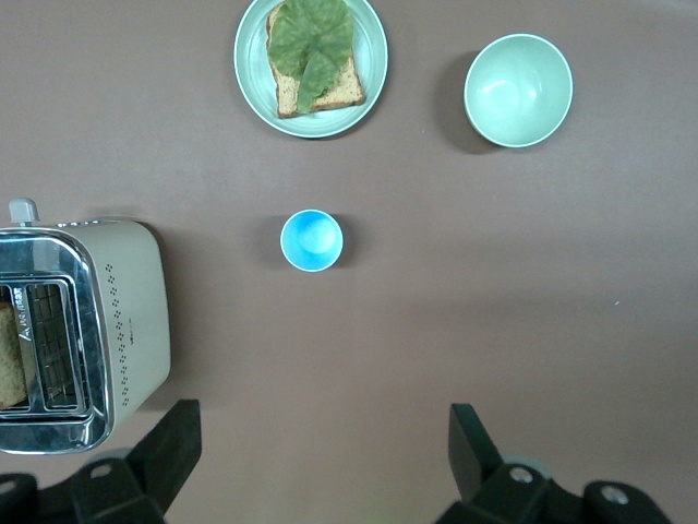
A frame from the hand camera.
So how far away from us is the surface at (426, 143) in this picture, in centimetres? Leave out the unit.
58.3
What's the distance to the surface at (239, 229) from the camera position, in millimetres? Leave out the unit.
603
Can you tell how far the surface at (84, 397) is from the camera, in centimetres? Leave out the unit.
45.7
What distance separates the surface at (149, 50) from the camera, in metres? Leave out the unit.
0.563
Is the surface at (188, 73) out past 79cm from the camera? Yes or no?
no
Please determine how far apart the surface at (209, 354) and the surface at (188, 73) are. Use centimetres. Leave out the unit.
39.8
